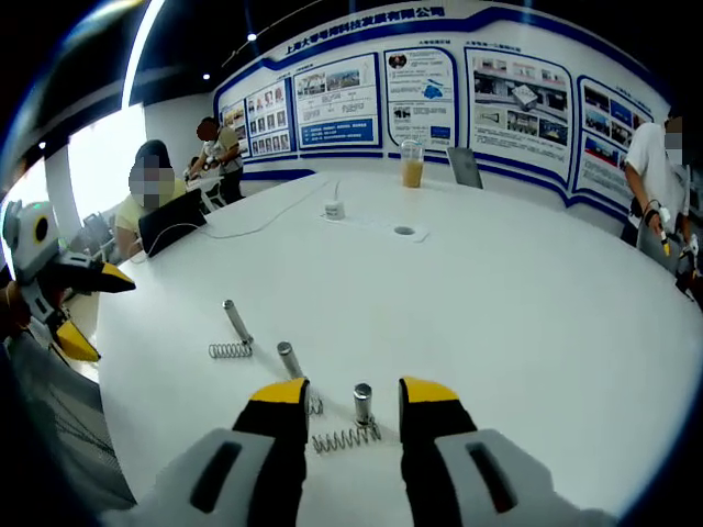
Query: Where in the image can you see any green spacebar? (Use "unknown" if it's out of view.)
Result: unknown
Query: How far away from the viewer does the laptop seen at x=177, y=220 sit in cm? Roughly is fine. (Use "unknown" if it's out of view.)
Result: It's roughly 52 cm from the lens.
